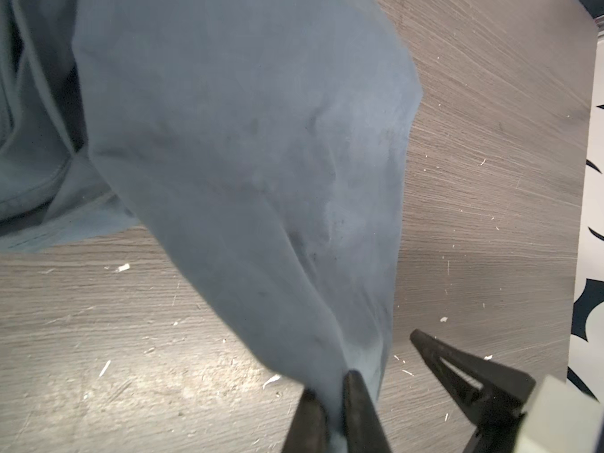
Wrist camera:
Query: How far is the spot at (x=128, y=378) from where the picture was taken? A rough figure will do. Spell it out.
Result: Twenty centimetres.
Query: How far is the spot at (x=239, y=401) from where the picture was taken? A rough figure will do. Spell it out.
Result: Twenty-three centimetres.
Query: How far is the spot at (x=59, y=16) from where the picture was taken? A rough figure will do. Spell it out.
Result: Seventeen centimetres.
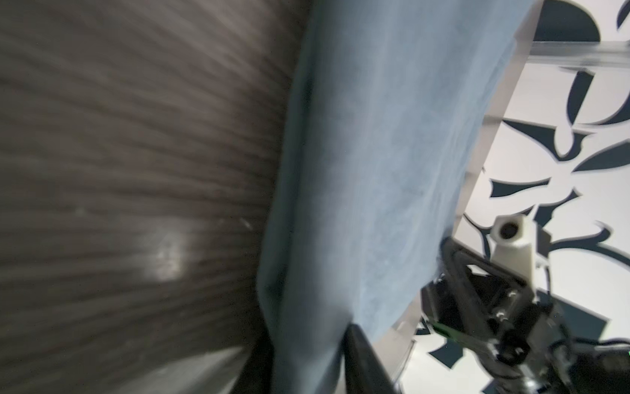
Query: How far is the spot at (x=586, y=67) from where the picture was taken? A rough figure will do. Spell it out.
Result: Fifty-six centimetres.
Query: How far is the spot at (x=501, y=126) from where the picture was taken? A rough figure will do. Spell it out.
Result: Sixty-three centimetres.
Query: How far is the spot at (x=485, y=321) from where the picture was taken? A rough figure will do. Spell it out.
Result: Twenty-one centimetres.
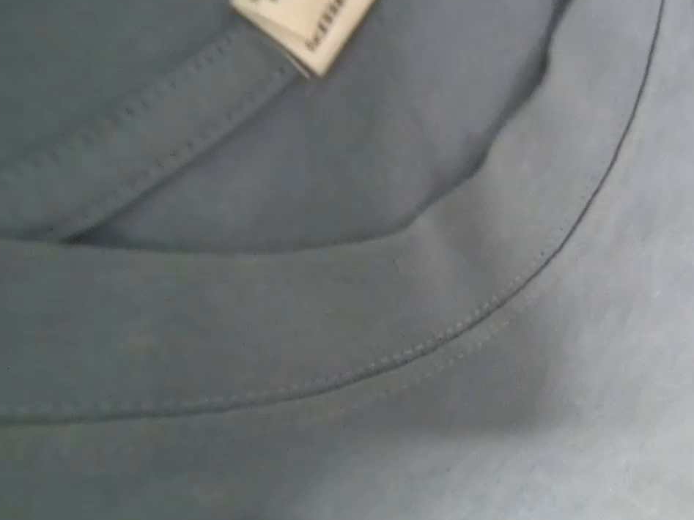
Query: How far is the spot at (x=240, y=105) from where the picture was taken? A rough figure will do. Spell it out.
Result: Nine centimetres.
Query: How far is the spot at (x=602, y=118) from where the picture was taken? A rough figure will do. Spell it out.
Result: Ten centimetres.
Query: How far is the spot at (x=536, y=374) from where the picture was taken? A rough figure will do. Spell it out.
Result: Ten centimetres.
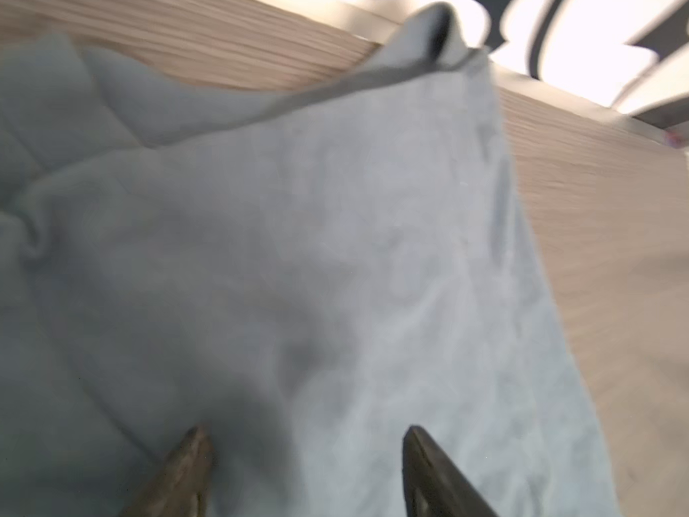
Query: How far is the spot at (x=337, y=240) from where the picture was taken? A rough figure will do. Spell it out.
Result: Fourteen centimetres.
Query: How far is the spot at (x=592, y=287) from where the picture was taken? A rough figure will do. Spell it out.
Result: Twenty-seven centimetres.
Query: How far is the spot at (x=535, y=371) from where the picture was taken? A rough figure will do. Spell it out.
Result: Twenty-one centimetres.
